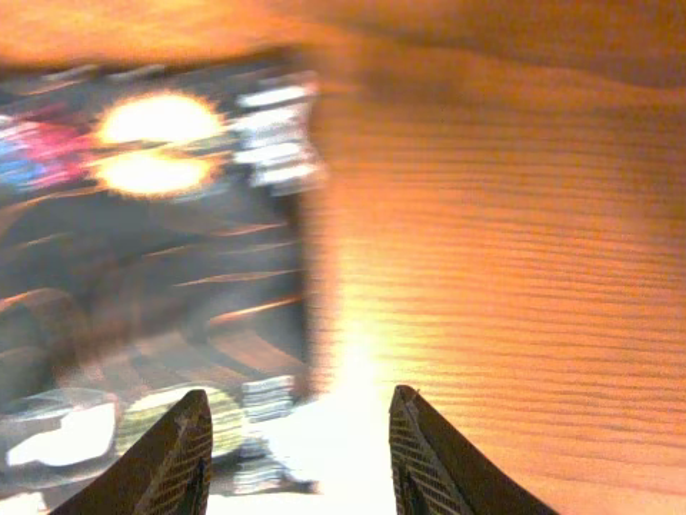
Question: Report the depth value at the spot at (482, 315). Answer in metres. Leave out the unit.
Answer: 0.21

Question: From the viewpoint of this shot, is the spot at (327, 112) under 0.08 m away? True or false?
Answer: false

Question: What distance is the spot at (317, 145) from the camera at, in metres? Leave out the unit.
Answer: 0.19

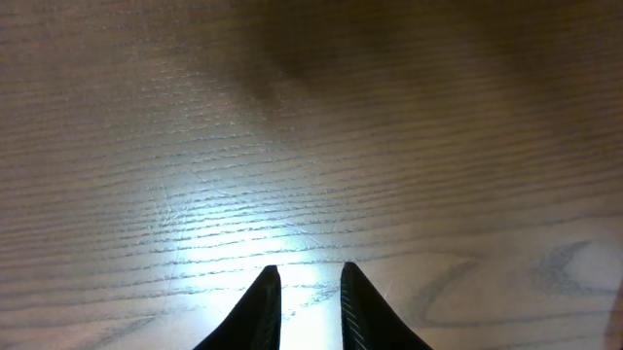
Question: Report the depth value at the spot at (218, 63). Answer in metres. Leave out the unit.
Answer: 0.15

Question: From the viewpoint of this shot, is the spot at (608, 223) under 0.1 m away? True or false?
Answer: false

Question: What distance is the spot at (121, 304) from the camera at, in metres? Leave out the unit.
Answer: 0.18

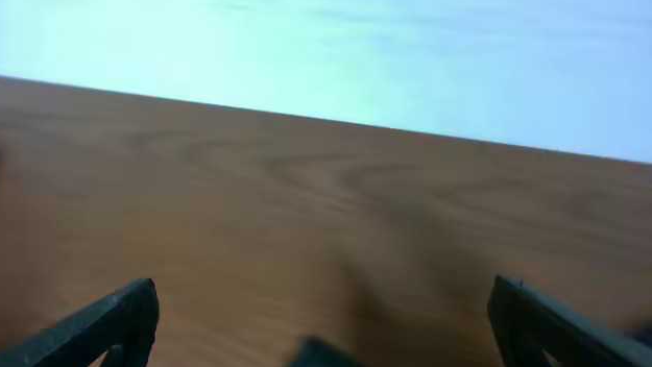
Question: Report the depth value at the spot at (612, 309). Answer in metres. Leave out the unit.
Answer: 0.28

Question: From the viewpoint of this shot, is the spot at (342, 193) under 0.5 m away? True or false?
Answer: true

Question: What distance is the spot at (396, 146) from the camera at, in metres? Leave out the unit.
Answer: 0.43

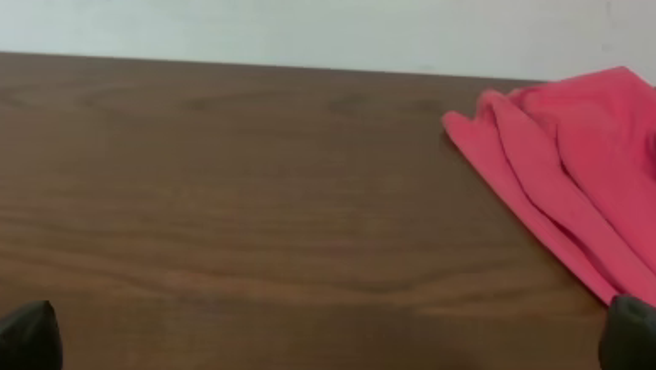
Question: Report the depth value at the spot at (422, 252). Answer in metres. Leave out the unit.
Answer: 0.37

Question: From the viewpoint of this shot, is the spot at (251, 131) under 0.3 m away? True or false?
Answer: false

Question: What distance is the spot at (111, 123) from the camera at, in metres? Leave out the unit.
Answer: 0.48

